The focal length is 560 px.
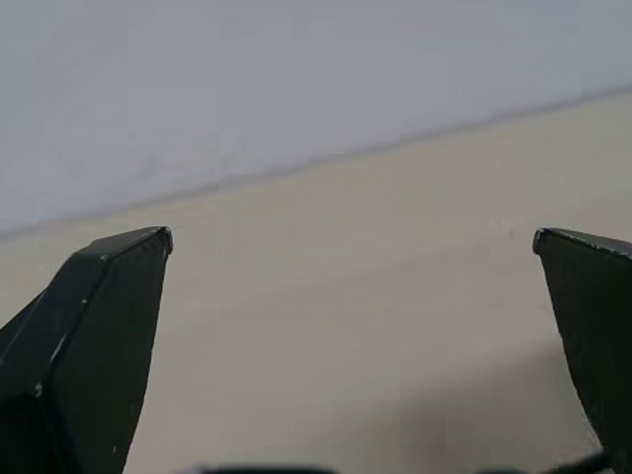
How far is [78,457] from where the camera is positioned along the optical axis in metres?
0.066

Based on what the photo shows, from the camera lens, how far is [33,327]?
0.065 meters

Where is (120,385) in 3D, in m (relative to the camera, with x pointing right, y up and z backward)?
(-0.027, -0.020, -0.078)

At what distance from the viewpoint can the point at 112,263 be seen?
7.6cm

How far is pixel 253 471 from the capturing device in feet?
0.171

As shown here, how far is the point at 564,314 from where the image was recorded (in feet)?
0.316

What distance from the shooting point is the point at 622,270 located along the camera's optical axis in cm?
7.8

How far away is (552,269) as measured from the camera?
10.1 cm

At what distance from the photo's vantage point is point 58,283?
0.233ft

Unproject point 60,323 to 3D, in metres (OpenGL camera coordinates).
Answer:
(-0.030, -0.010, -0.065)

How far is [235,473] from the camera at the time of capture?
0.052m

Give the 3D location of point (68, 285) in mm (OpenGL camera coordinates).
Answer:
(-31, -6, -71)
